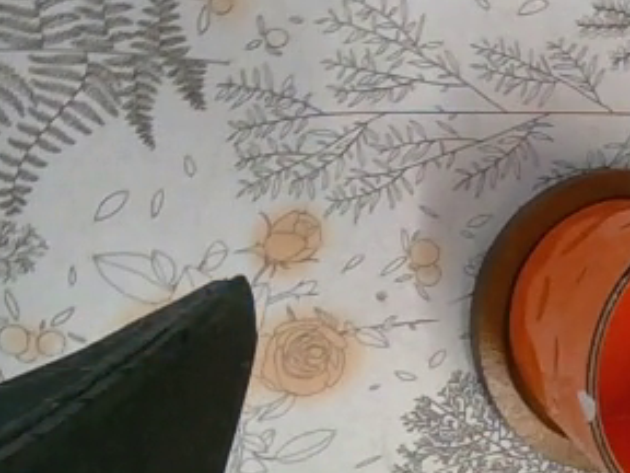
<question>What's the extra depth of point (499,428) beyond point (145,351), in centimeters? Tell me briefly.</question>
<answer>My estimate is 21.6 cm.</answer>
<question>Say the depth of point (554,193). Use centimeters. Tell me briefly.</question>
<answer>Maybe 31.9 cm.</answer>
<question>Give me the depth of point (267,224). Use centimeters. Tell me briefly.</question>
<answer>It's about 31.7 cm away.</answer>
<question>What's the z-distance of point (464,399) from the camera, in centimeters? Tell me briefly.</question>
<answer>Its depth is about 33.1 cm.</answer>
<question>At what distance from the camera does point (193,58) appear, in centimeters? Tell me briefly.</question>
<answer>30.8 cm or so.</answer>
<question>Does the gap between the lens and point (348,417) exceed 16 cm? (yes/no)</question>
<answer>yes</answer>
